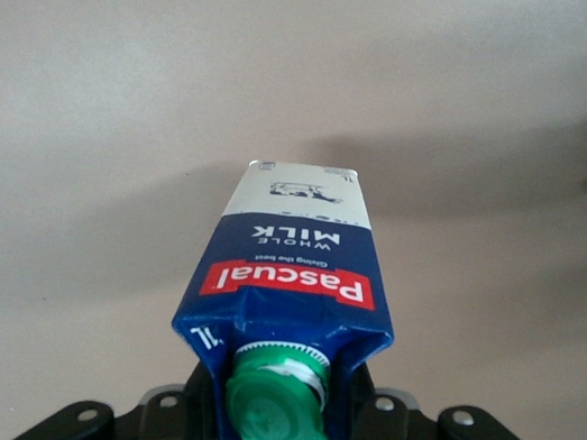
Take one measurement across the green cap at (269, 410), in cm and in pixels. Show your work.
Real span: about 2.8 cm
Opposite edges: (228, 412), (320, 408)
Span in pixels = sqrt((320 - 228)^2 + (412 - 408)^2) = 92 px
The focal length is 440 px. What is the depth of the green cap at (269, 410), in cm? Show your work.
Depth = focal length * real span / span in pixels = 440 * 2.8 / 92 = 13.4 cm
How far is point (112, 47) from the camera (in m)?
0.368
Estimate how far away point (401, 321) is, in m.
0.465
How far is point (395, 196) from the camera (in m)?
0.418
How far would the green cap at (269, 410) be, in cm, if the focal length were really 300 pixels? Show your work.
Depth = focal length * real span / span in pixels = 300 * 2.8 / 92 = 9.1 cm
